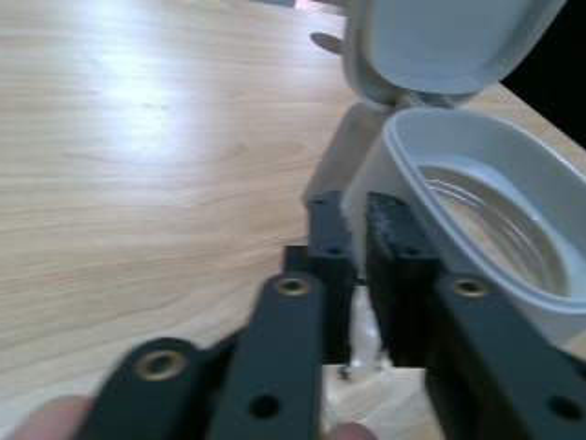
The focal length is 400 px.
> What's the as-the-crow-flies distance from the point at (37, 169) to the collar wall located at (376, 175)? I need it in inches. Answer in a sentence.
The distance is about 6.7 inches.
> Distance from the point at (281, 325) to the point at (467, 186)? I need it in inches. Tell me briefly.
Roughly 4.5 inches.
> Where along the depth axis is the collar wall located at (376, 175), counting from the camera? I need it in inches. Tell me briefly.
About 4.4 inches.
